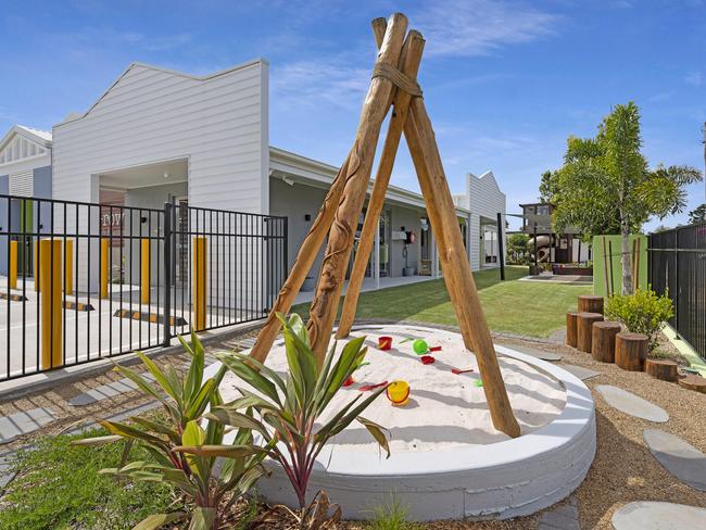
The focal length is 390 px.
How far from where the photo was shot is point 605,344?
4973 mm

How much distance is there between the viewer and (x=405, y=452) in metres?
2.15

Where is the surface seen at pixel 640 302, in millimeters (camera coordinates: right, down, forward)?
(3946, 515, 5379)

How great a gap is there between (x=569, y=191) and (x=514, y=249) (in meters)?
23.8

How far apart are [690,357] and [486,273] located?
17.2 m

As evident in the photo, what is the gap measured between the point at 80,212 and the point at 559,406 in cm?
1300

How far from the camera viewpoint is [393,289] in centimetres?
1318

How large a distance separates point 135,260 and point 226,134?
7.05 meters

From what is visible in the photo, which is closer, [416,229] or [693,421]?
[693,421]

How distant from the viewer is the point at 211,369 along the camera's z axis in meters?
3.36

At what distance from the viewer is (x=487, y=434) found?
2361 mm

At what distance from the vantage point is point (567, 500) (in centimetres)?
212

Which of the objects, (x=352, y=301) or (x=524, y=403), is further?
(x=352, y=301)

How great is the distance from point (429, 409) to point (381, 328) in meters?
2.50

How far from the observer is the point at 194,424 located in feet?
4.74

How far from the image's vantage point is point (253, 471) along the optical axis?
1717mm

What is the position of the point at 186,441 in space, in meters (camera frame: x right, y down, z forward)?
(-0.61, 0.65, 1.44)

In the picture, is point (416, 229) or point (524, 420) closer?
point (524, 420)

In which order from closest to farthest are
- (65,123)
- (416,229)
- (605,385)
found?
(605,385)
(65,123)
(416,229)

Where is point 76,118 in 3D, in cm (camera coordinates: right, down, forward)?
(-795, -420, 1127)

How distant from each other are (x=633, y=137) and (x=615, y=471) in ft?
33.6

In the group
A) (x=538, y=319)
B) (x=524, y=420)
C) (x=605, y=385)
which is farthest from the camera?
(x=538, y=319)

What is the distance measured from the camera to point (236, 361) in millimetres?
1775
